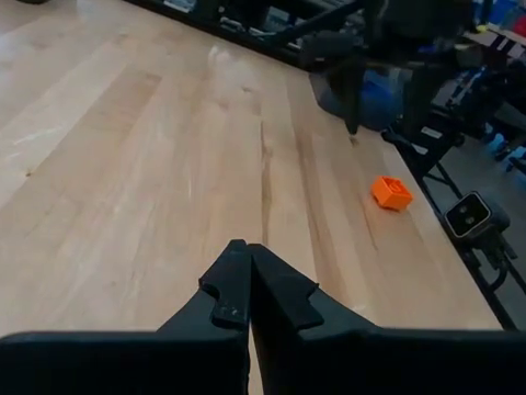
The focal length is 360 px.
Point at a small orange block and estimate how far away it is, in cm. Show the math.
Location: (389, 191)
Endpoints: (378, 177), (401, 209)
Span in the image = √((401 - 378)² + (209 - 177)²) = 39 px
Real span ≈ 4.5 cm
Depth = focal length × real span / span in the image = 360 × 4.5 / 39 = 41.5 cm
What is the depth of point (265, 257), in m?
0.093
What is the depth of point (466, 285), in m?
0.349
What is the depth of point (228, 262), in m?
0.088
